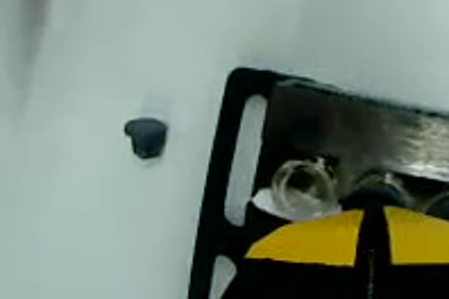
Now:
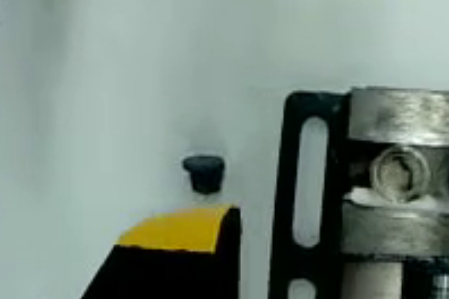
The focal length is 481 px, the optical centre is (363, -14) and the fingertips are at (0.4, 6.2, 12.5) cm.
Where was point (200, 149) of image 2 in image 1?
[146, 112]
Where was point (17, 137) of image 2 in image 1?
[1, 79]
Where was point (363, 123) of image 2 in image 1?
[279, 126]
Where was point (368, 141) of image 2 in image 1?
[281, 146]
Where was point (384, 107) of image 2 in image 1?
[304, 114]
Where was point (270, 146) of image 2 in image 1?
[210, 120]
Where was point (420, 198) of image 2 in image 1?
[319, 210]
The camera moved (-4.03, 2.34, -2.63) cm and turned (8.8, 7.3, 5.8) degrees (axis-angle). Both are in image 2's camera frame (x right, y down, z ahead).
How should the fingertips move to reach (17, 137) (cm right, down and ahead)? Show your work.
In image 1: (1, 79)
Lens distortion: too large to triangulate
Estimated depth ≈ 19.4 cm
Right of the camera ≈ -18.1 cm
Down from the camera ≈ 7.8 cm
From the fingertips = (right, down, depth) - fingertips = (-18.1, 7.8, 19.4) - (0.4, 6.2, 12.5) = (-18.5, 1.6, 6.9) cm
If I closed now, would that point be between the fingertips? no
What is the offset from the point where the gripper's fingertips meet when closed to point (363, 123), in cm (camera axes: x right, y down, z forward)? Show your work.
In image 1: (279, 126)
Lens distortion: small
Corrected for the turn = (279, 126) rotated by (-8.8, -7.3, -5.8) degrees = (227, 228)
Disparity in x = 227 - 363 = -136 px
Pixels from centre = 227 - 363 = -136 px
Depth = (focal length · move right - pixels from centre · move ahead) / disparity = (481 · (-4.03) - (-136) · (-2.63)) / (-136) = (-1938.43 - 357.68) / (-136) = -2296.11 / (-136) = 16.9 cm
Right of the camera = (x - centre x) · depth / focal length = (363 - 363) · 16.9 / 481 = 0.0 cm
Down from the camera = (y - centre y) · depth / focal length = (123 - (-14)) · 16.9 / 481 = 4.8 cm
From the fingertips = (right, down, depth) - fingertips = (0.0, 4.8, 16.9) - (0.4, 6.2, 12.5) = (-0.4, -1.4, 4.4) cm
If I closed now, would that point be between the fingertips? no
